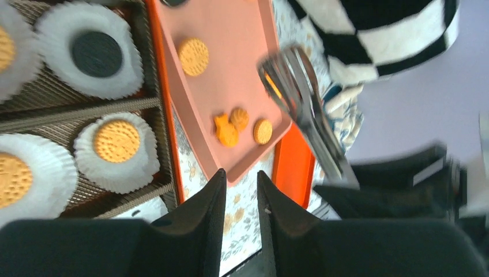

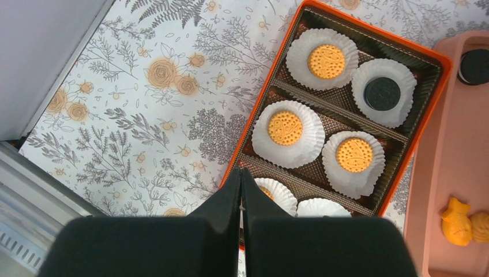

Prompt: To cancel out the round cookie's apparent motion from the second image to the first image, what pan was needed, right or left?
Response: left

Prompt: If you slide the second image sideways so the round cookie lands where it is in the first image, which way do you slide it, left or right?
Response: left

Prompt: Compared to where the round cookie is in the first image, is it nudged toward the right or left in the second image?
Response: right

